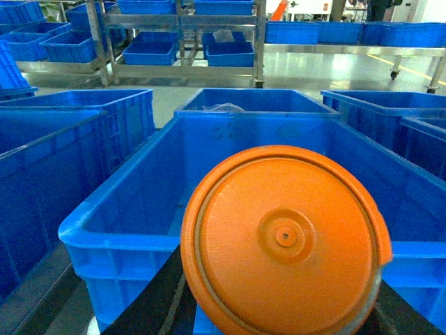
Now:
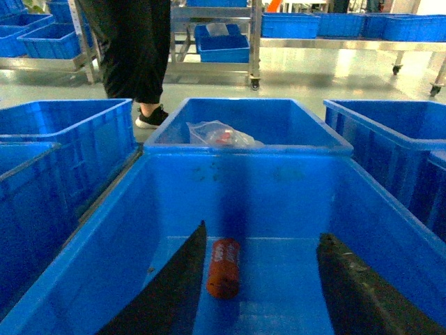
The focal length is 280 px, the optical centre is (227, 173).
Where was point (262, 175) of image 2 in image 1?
[268, 134]
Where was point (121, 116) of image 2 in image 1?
[145, 102]
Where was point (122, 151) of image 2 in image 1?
[145, 132]
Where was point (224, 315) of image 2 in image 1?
hidden
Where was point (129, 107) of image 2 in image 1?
[151, 96]
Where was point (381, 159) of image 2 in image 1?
[366, 130]
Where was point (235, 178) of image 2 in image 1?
[247, 136]
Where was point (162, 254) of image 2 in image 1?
[187, 197]
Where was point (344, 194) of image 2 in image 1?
[333, 146]
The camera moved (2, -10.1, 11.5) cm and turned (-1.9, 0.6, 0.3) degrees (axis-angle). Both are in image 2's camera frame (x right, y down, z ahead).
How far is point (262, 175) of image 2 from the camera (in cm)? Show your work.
In image 1: (268, 134)
Lens distortion: small
Without the rotation = (268, 134) rotated by (1.9, -0.6, -0.3) degrees = (265, 124)
Disparity in y = 124 - 175 = -51 px
Pixels from centre = 124 - 173 = -49 px
Depth = (focal length * move down - pixels from centre * move ahead) / disparity = (280 * (-10.1) - (-49) * 11.5) / (-51) = (-2828 - (-563.5)) / (-51) = -2264.5 / (-51) = 44.4 cm
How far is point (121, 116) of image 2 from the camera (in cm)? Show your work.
In image 1: (145, 102)
Lens distortion: small
Without the rotation = (145, 102) rotated by (1.9, -0.6, -0.3) degrees = (141, 92)
Disparity in y = 92 - 116 = -24 px
Pixels from centre = 92 - 173 = -81 px
Depth = (focal length * move down - pixels from centre * move ahead) / disparity = (280 * (-10.1) - (-81) * 11.5) / (-24) = (-2828 - (-931.5)) / (-24) = -1896.5 / (-24) = 79.0 cm
